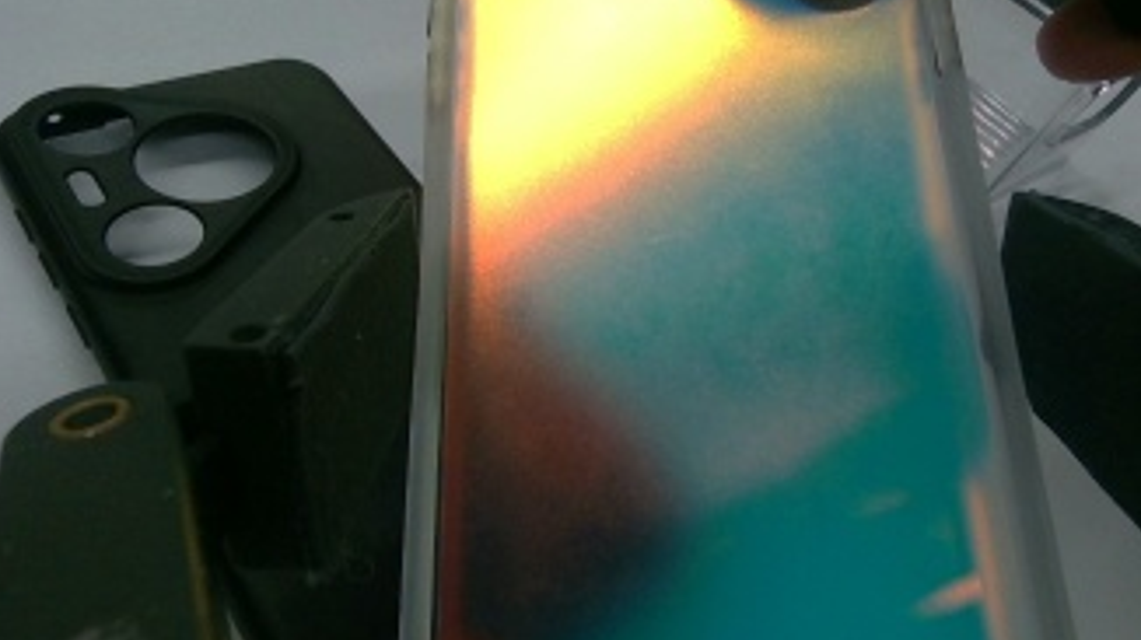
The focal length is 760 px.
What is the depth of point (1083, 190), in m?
0.311
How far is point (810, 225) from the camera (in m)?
0.090
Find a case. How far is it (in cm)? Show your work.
Position in the image: (712, 295)
Endpoints: (428, 227), (988, 227)
Span in pixels = 988 - 428 = 560 px
Real span ≈ 6.6 cm
Distance = focal length · real span / span in pixels = 760 · 6.6 / 560 = 9.0 cm
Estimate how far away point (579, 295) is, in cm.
8.8
